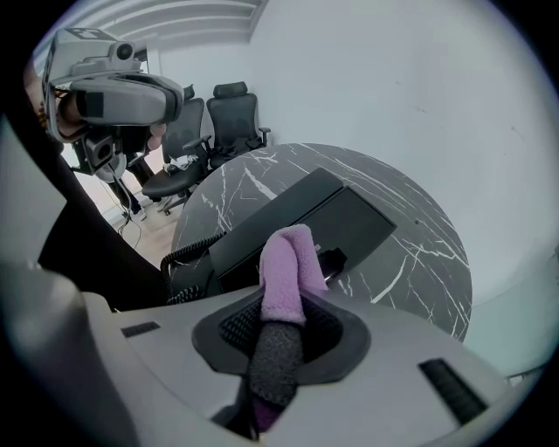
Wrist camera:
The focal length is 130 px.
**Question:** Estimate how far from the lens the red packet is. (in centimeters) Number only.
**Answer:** not found

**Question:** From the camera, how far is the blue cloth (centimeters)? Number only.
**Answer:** can't see any blue cloth

